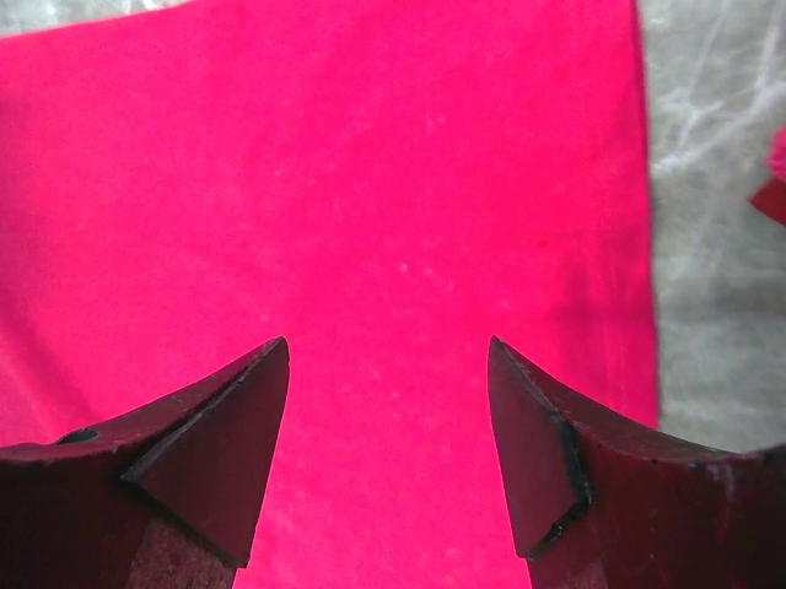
**Question:** Would the tool's pointing direction hit within 4 cm of the red cloth at <381, 183>?
A) Yes
B) No
**Answer:** A)

**Question:** Along the line the hand is pointing, how far ahead of the fingertips does the red cloth at <381, 183> lie?
A) 11.4 cm
B) 22.7 cm
C) 5.7 cm
**Answer:** A)

